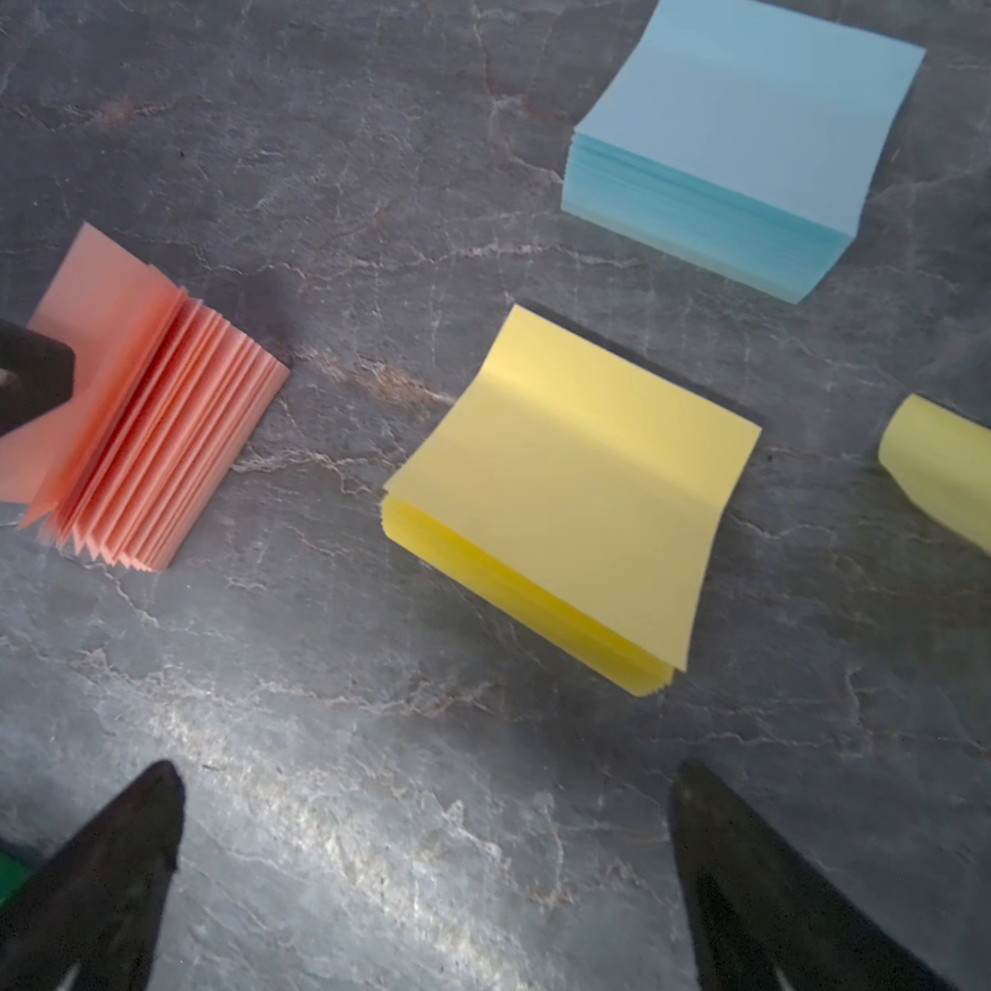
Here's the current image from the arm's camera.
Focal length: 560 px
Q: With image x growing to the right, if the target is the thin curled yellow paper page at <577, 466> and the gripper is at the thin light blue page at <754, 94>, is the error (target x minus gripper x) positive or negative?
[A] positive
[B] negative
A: B
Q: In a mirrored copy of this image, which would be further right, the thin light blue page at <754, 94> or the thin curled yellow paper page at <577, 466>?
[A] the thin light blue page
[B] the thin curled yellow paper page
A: B
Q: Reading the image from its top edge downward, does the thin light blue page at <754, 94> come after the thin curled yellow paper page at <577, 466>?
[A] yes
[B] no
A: B
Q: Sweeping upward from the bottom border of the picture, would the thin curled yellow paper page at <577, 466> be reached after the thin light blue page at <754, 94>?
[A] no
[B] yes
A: A
